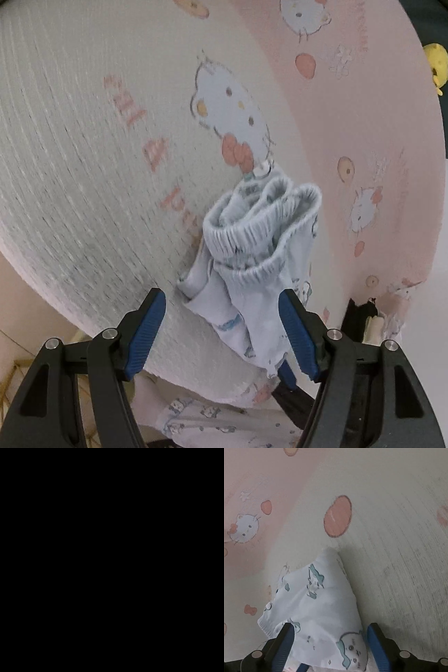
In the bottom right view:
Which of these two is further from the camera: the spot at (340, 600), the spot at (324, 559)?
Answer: the spot at (324, 559)
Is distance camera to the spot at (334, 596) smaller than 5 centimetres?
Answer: no
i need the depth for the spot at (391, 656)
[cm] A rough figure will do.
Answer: 7 centimetres
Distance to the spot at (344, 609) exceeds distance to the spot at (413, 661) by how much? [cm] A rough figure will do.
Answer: 7 centimetres
